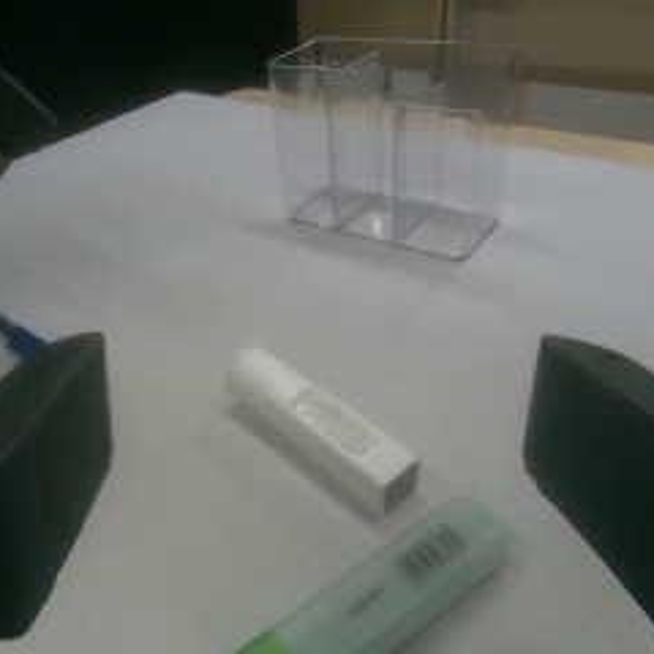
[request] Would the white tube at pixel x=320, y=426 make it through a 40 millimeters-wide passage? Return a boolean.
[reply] true
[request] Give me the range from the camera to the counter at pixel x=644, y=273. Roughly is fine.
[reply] 307 millimeters
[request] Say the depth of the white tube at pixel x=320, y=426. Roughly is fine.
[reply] 222 millimeters
